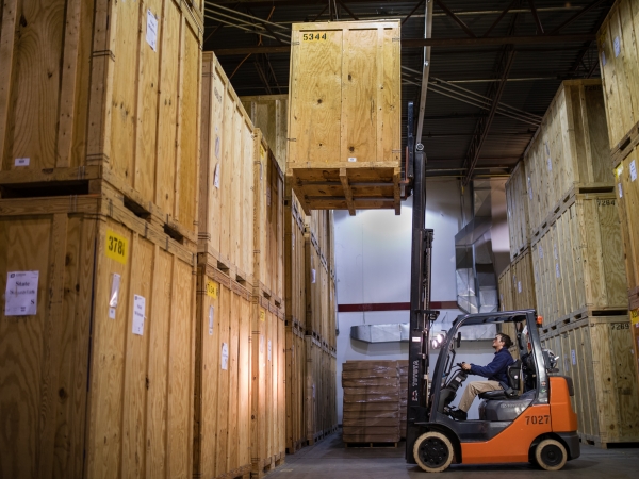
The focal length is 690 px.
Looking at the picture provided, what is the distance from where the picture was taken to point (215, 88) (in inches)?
268

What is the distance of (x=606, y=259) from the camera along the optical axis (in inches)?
441

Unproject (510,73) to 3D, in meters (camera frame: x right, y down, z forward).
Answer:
(4.69, -4.06, 16.91)

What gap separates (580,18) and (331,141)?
8433 millimetres

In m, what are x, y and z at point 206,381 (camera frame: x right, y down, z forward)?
(-1.02, 1.27, 6.14)

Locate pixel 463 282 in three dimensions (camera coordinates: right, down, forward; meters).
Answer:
(4.86, 1.45, 23.18)

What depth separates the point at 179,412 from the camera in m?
5.29

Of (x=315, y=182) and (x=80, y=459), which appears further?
(x=315, y=182)

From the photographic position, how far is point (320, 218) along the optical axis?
1663cm

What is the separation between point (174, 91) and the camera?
5488mm

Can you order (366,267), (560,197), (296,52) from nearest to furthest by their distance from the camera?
(296,52), (560,197), (366,267)

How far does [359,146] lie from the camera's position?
8545mm

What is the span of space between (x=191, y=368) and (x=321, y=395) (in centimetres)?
1019

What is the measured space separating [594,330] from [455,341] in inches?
125

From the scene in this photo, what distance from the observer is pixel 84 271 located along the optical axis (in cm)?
391

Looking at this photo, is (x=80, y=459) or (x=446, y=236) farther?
(x=446, y=236)

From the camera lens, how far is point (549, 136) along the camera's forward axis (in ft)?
42.2

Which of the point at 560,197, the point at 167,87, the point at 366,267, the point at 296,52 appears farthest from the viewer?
the point at 366,267

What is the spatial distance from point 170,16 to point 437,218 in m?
19.4

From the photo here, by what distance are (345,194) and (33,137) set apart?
577 centimetres

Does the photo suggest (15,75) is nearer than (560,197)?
Yes

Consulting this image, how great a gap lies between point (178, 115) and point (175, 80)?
0.28 meters

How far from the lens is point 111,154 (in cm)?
424
